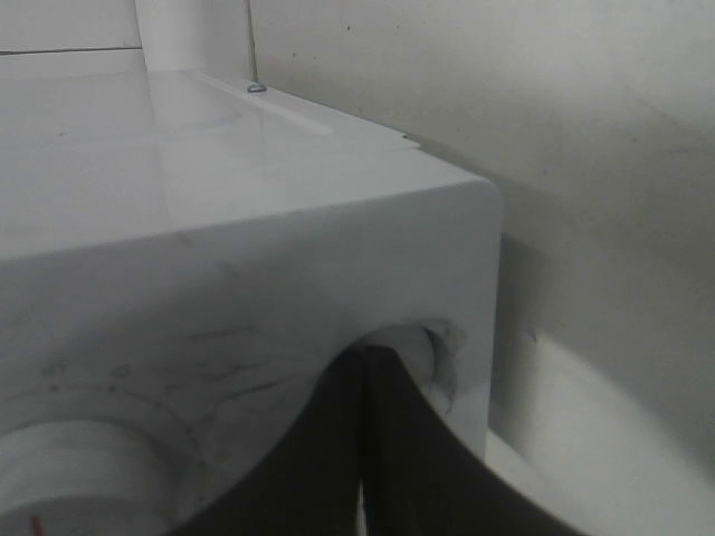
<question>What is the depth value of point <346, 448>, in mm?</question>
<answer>81 millimetres</answer>
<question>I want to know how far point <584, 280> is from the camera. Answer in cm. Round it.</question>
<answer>12 centimetres</answer>
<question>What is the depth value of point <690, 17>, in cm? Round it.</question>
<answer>9 centimetres</answer>
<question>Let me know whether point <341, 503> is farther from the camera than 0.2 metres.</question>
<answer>no</answer>
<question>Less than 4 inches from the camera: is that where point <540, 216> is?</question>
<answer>no</answer>
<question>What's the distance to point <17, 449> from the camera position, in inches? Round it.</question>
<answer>3 inches</answer>
